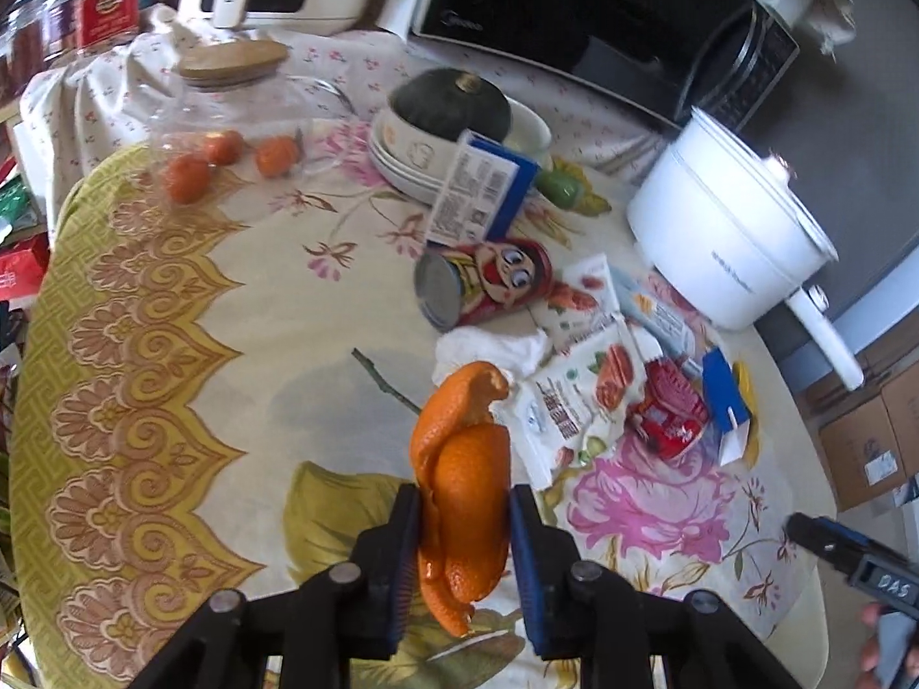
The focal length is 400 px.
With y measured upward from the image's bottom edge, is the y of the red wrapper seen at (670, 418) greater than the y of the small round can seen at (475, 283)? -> No.
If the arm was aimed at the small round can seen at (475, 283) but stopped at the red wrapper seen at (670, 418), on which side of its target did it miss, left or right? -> Right.
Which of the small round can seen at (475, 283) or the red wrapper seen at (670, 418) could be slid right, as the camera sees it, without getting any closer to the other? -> The red wrapper.
